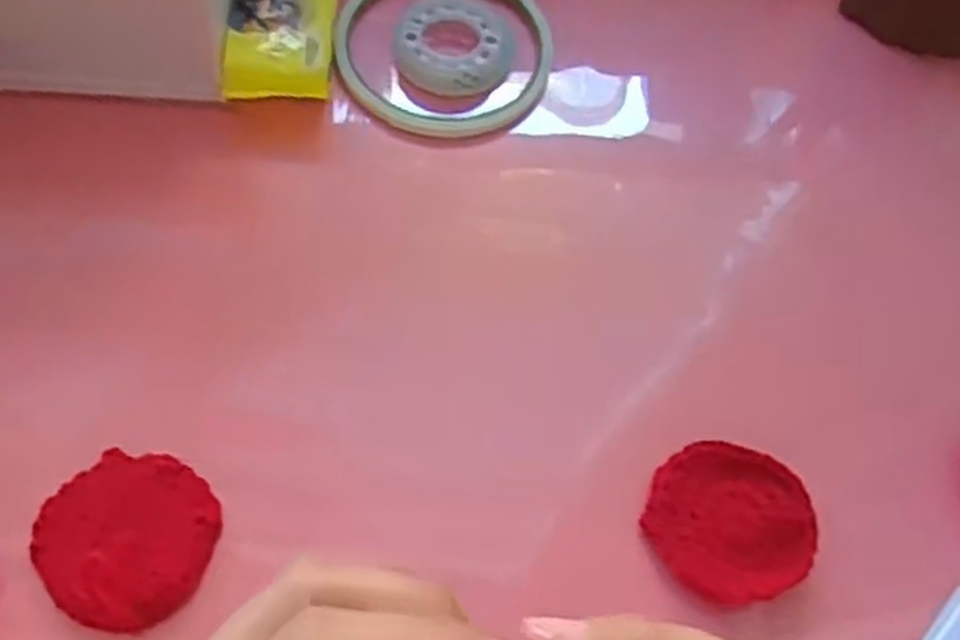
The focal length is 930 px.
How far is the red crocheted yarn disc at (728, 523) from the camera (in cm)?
29.2
